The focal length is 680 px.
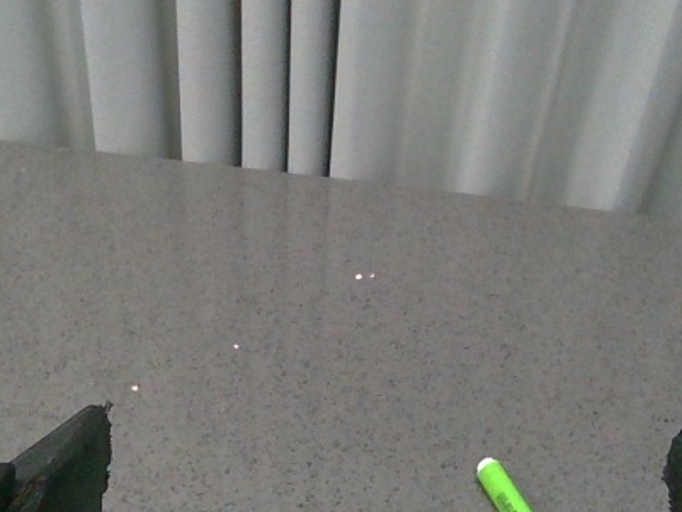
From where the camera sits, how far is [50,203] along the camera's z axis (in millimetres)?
653

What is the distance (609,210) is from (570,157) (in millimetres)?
67

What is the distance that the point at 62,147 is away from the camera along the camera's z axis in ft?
2.63

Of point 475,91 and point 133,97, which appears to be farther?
point 133,97

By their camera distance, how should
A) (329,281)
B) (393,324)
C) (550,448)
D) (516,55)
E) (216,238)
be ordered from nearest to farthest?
(550,448) < (393,324) < (329,281) < (216,238) < (516,55)

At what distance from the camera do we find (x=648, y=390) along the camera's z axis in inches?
18.08

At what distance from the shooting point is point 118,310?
50.4 centimetres

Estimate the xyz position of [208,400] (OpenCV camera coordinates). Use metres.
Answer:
(-0.084, 0.092, 0.424)

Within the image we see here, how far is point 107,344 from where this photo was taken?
1.531ft

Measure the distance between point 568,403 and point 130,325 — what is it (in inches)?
12.16

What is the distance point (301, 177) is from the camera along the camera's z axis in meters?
0.74

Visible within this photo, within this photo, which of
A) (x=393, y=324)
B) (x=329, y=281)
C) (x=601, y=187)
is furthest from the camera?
(x=601, y=187)

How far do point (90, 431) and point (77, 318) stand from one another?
0.43 meters

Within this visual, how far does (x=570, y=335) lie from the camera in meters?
0.51

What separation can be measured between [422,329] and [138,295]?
220 millimetres

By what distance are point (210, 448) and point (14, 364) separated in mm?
157

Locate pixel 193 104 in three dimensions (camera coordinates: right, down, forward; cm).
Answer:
(-15.8, -16.0, 72.5)

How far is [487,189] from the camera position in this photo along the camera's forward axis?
2.374 feet

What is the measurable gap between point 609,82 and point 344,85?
25.4cm

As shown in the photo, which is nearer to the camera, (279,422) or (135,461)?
(135,461)

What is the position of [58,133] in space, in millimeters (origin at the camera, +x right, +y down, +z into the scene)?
(-333, -144, 795)

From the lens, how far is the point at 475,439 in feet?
1.34

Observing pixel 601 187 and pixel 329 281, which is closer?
pixel 329 281
